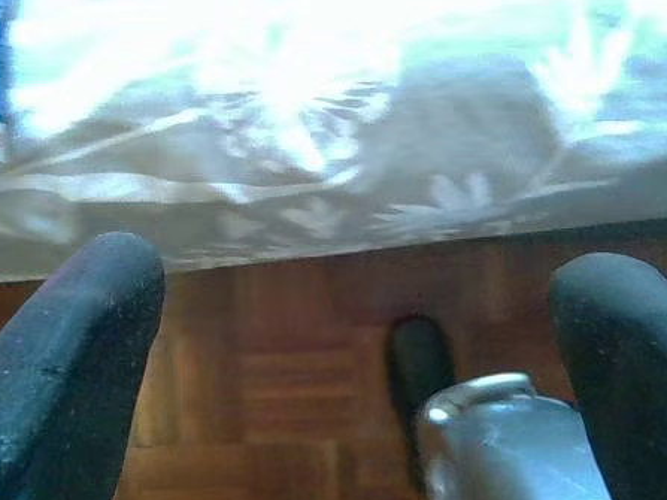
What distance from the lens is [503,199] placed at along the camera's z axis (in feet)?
0.86

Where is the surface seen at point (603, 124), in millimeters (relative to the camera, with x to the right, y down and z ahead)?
(106, -49, 238)

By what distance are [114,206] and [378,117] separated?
114 mm

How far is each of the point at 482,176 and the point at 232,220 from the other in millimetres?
108

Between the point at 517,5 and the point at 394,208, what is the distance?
0.303 ft

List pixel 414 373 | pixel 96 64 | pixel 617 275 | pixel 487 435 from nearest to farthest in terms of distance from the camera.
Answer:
pixel 617 275 < pixel 96 64 < pixel 487 435 < pixel 414 373

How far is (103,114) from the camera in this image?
227mm

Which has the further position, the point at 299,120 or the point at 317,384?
the point at 317,384

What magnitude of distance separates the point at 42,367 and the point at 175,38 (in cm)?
19.0

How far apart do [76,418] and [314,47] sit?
0.19 m

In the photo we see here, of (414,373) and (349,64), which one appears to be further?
(414,373)

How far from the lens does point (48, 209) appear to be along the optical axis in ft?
0.79

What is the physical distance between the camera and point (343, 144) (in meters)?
0.24

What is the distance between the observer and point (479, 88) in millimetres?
231

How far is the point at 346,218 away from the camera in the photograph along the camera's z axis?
26.4 centimetres

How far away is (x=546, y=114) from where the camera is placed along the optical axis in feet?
0.77

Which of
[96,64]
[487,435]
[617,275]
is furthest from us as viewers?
[487,435]

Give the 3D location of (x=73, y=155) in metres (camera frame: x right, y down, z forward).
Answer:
(-0.101, -0.036, 0.229)

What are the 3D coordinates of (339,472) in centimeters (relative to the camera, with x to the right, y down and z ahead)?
(0.6, 25.1, 68.1)

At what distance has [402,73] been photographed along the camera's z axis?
23.0 cm

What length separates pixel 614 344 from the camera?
85mm

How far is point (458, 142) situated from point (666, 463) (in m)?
0.18

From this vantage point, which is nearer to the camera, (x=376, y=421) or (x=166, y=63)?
(x=166, y=63)
